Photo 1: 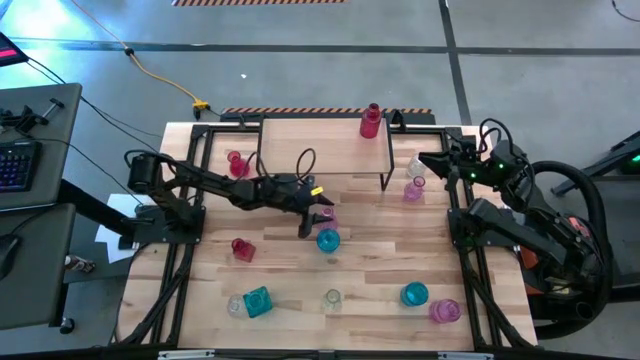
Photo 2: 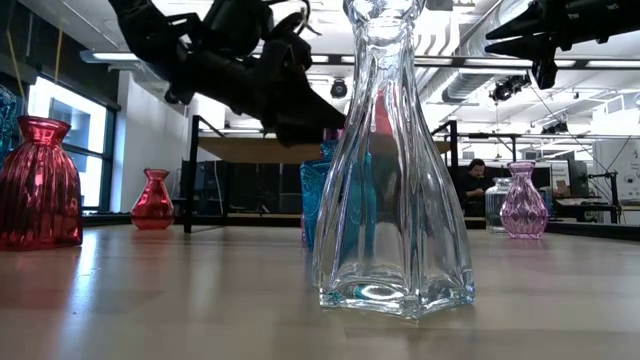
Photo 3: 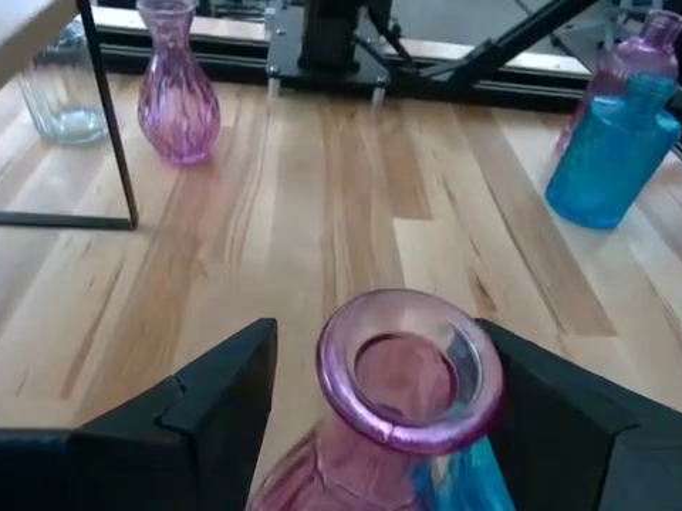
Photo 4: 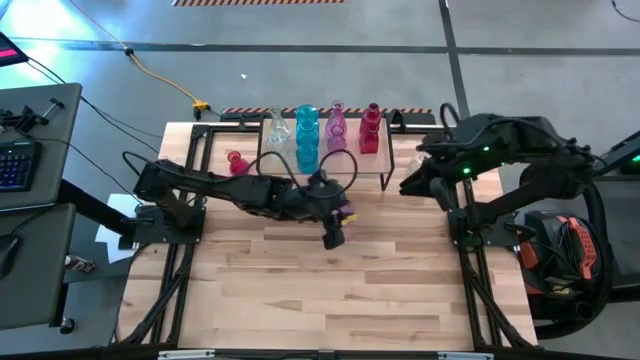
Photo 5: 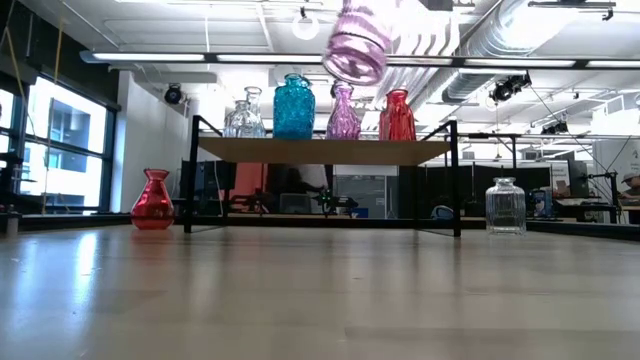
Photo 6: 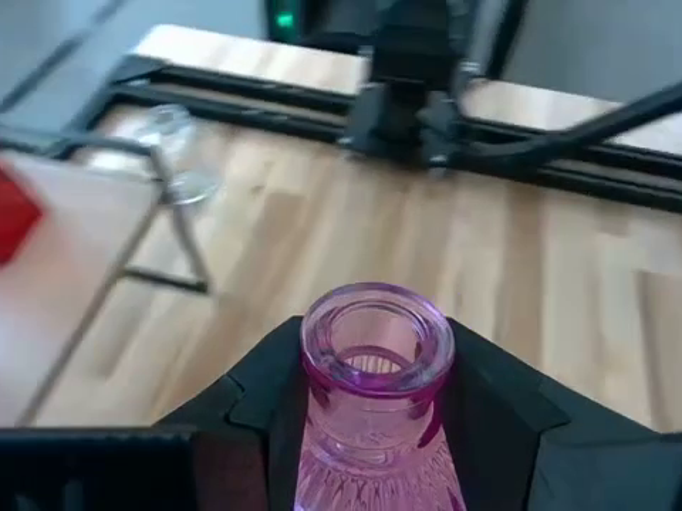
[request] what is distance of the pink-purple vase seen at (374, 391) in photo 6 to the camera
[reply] The depth is 8.4 centimeters.
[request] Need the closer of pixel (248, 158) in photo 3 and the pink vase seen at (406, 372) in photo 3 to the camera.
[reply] Closer: the pink vase seen at (406, 372) in photo 3
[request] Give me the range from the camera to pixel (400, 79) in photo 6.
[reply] About 46.4 centimeters.
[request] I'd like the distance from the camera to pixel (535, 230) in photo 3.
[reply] 35.6 centimeters, roughly.
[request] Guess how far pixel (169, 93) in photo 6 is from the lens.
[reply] Its depth is about 58.5 centimeters.
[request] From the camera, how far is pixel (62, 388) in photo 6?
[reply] That's 38.2 centimeters.
